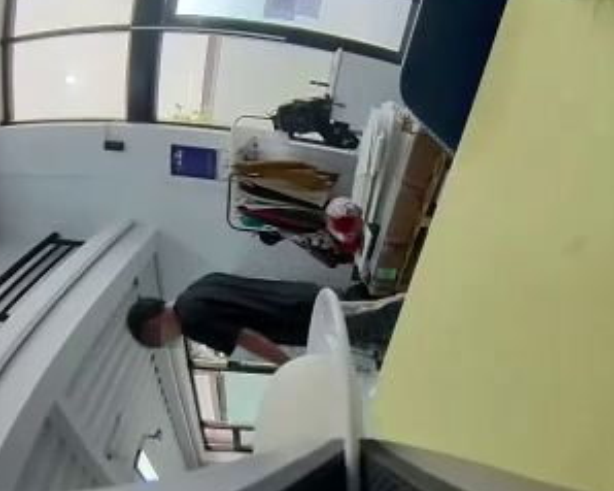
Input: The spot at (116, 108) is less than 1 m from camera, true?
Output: no
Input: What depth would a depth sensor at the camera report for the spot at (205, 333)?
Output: Close to 1.3 m.
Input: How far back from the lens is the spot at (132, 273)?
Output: Close to 2.8 m.
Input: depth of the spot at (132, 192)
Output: About 3.1 m.
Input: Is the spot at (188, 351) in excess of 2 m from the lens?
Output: yes
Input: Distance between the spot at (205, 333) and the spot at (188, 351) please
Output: Close to 3.6 m.
